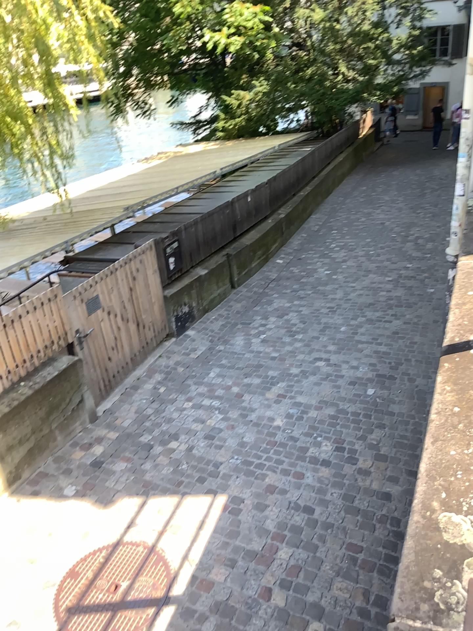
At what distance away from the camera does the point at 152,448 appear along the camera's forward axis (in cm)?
443

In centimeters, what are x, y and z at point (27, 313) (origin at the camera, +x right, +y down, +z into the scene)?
(-165, 0, 412)

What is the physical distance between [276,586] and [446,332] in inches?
72.6

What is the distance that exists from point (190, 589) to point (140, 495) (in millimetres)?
966

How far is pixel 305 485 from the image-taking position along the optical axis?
3.86 m

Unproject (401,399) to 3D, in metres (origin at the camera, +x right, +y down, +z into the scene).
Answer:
(1.47, 0.77, 4.70)

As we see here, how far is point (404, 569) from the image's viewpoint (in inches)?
56.4

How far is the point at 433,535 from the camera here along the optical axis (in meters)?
1.49

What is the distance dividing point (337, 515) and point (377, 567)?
0.47 m

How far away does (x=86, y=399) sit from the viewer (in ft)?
15.8

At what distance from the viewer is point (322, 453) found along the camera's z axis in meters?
4.17

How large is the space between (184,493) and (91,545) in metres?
0.74

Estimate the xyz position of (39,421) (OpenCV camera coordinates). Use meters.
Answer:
(-1.60, 0.87, 4.23)

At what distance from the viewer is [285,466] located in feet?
13.4

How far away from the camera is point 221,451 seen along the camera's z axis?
4.33m

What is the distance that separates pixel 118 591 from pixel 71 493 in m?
1.05

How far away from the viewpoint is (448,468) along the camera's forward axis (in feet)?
5.52
